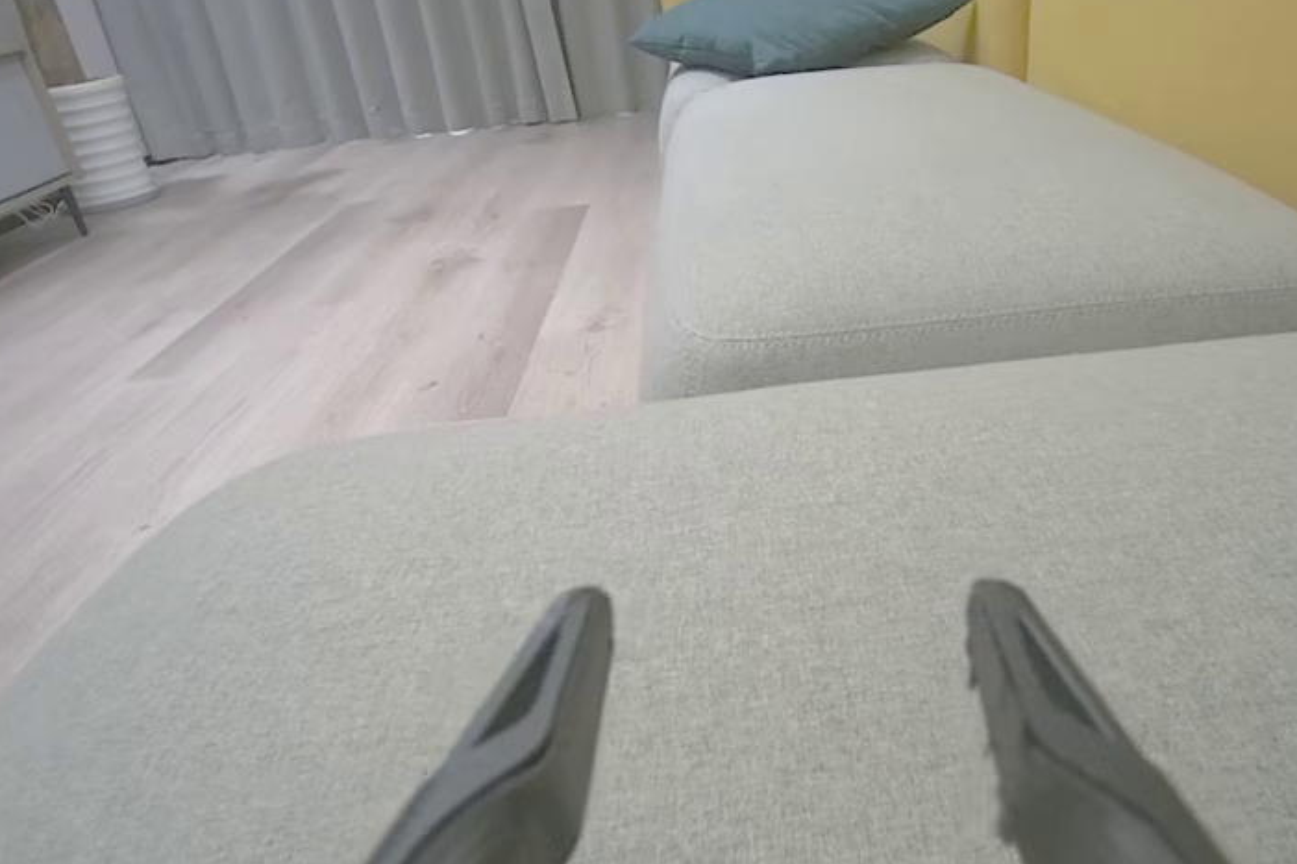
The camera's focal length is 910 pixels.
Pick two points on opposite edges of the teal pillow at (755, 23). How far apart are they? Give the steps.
Real span ≈ 63.8 cm
Edges: (634, 36), (967, 1)
Span in pixels = √((967 - 634)² + (36 - 1)²) = 335 px
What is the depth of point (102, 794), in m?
0.270
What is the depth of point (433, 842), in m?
0.070
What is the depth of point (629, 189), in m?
2.452
